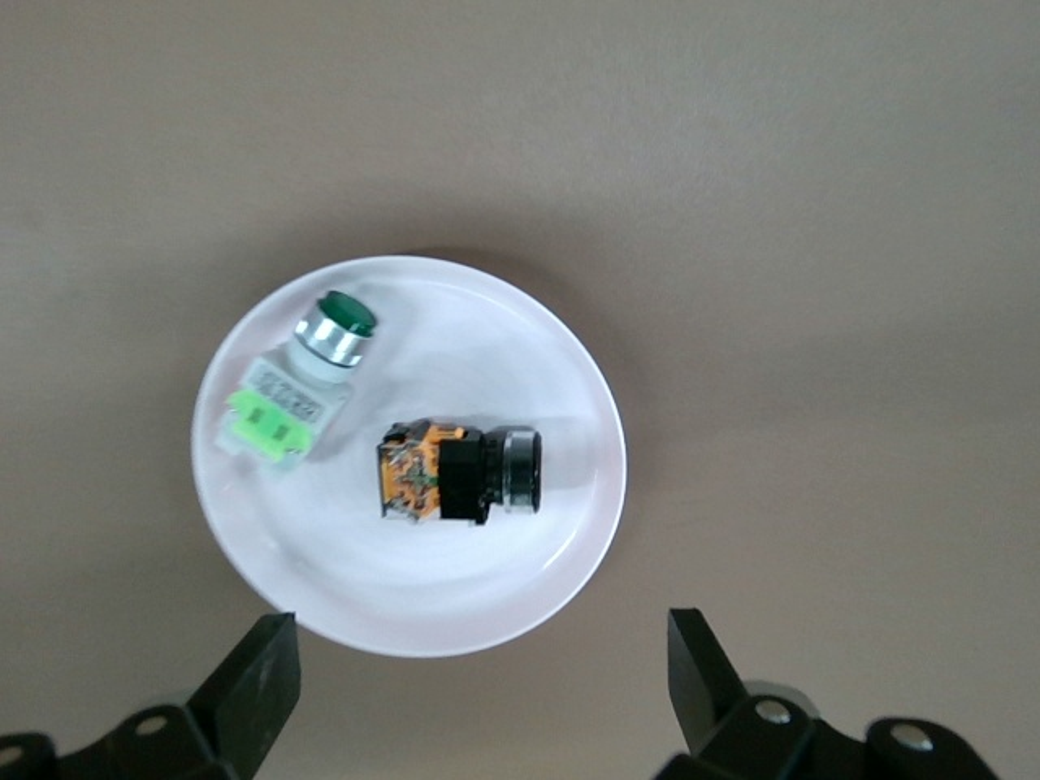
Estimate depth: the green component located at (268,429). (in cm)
25.2 cm.
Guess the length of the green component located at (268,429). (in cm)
3.6 cm.
